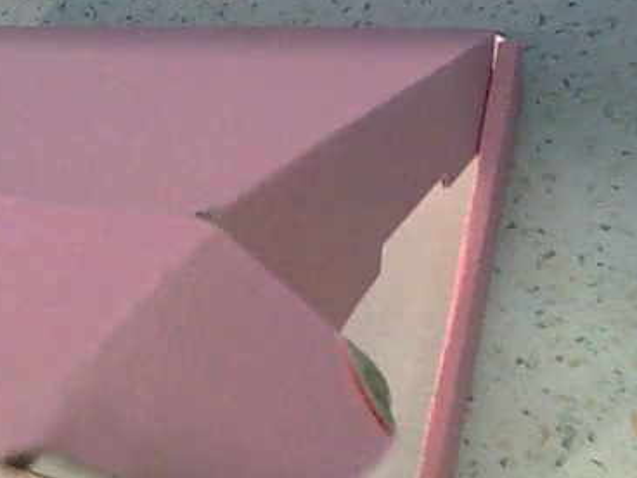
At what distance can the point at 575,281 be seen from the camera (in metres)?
0.17

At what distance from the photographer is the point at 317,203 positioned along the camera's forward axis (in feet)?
0.27

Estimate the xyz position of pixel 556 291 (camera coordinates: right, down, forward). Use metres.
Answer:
(0.061, 0.014, 0.171)

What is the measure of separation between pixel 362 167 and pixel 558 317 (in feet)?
0.32

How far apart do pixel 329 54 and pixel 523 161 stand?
70mm

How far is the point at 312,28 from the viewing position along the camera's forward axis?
21.7cm

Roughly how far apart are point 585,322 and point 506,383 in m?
0.03

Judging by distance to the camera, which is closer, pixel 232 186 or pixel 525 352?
pixel 232 186

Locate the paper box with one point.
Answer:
(54,184)

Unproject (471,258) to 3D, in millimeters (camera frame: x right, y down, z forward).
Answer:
(39, 5, 169)

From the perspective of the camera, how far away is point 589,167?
177 millimetres

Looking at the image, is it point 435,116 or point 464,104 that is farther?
point 464,104

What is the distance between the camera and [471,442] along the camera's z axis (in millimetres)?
169

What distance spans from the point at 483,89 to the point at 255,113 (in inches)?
3.48

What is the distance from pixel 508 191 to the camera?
7.21 inches

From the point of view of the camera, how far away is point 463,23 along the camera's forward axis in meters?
0.20

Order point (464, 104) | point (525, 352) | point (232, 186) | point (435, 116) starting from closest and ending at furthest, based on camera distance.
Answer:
point (232, 186) < point (435, 116) < point (464, 104) < point (525, 352)

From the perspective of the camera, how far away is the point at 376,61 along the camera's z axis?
133 millimetres
